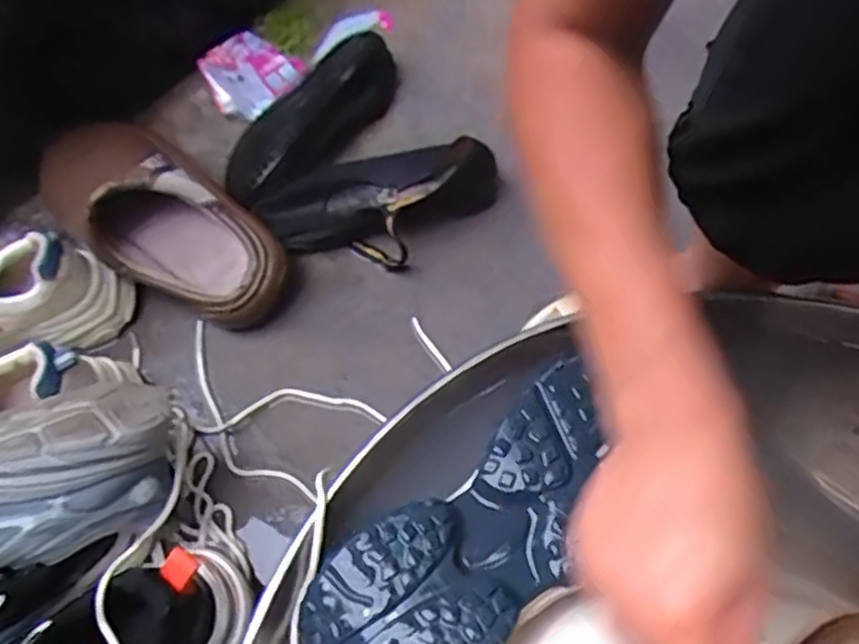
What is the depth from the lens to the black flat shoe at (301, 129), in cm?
78.2
